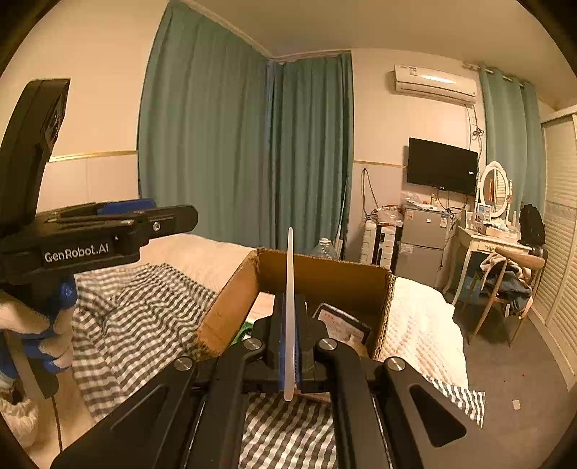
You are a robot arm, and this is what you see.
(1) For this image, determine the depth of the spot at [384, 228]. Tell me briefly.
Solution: About 1.60 m.
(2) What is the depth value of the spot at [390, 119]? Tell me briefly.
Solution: Around 1.69 m.
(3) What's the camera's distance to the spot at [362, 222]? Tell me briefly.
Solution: Depth: 2.09 m.
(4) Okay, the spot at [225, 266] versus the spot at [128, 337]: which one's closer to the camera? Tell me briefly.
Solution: The spot at [128, 337] is closer.
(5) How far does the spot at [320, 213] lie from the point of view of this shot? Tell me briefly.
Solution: About 2.29 m.
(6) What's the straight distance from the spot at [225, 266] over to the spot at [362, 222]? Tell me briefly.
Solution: Close to 1.73 m.
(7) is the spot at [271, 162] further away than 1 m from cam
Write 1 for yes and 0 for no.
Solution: 1
